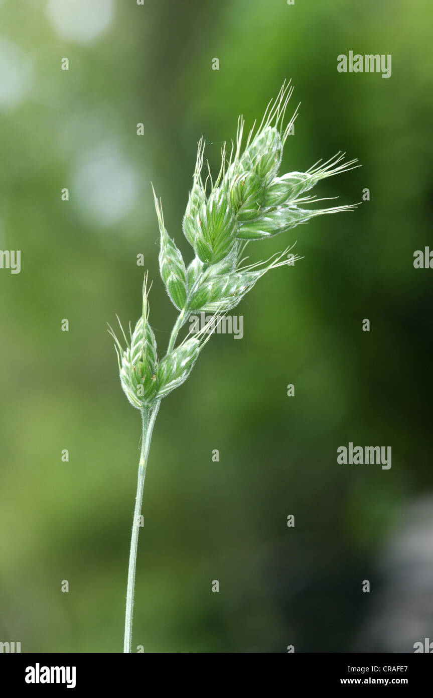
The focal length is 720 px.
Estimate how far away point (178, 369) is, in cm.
13.1
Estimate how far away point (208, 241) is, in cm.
13.6
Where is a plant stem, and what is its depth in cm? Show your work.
Pixel: (137, 510)
Edges: (123, 650), (182, 312)
Apparent size = sqrt((182 - 123)^2 + (650 - 312)^2) = 343 px
Actual size ≈ 5.9 cm
Depth = focal length * actual size / apparent size = 720 * 5.9 / 343 = 12.4 cm
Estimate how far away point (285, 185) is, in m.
0.140
